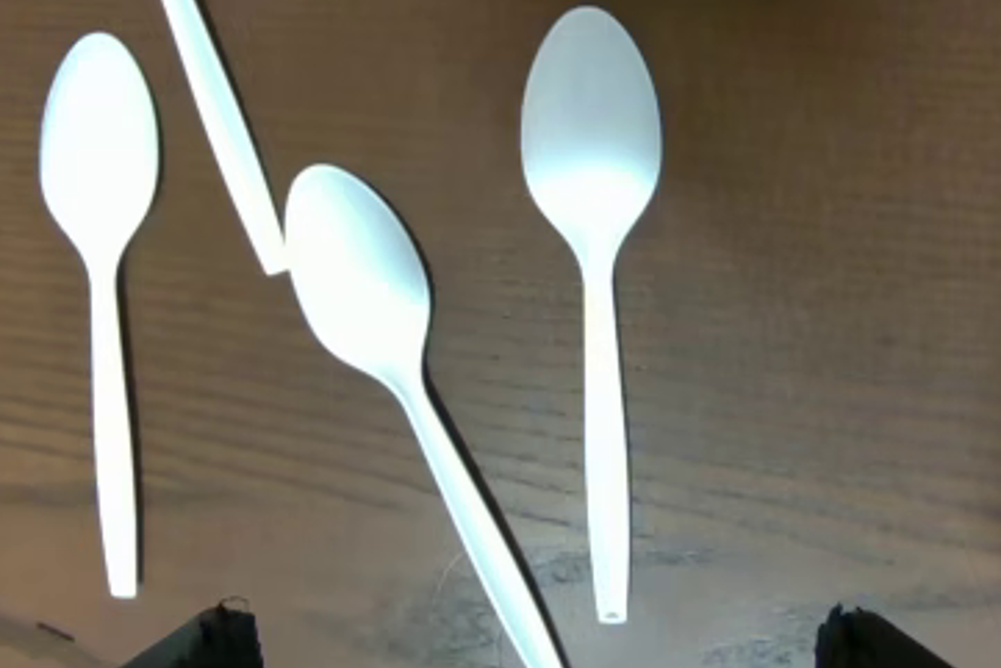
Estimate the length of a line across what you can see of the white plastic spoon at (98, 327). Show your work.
Physical span: about 14.1 cm
Edge pixels: (98, 34), (98, 505)
Apparent span = 505 - 34 = 471 px
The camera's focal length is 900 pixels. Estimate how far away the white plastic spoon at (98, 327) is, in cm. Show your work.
Depth = focal length * physical span / apparent span = 900 * 14.1 / 471 = 26.9 cm
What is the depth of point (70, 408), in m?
0.275
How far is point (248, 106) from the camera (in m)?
0.256
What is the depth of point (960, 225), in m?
0.233
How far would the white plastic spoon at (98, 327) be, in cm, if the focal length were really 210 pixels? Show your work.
Depth = focal length * physical span / apparent span = 210 * 14.1 / 471 = 6.3 cm
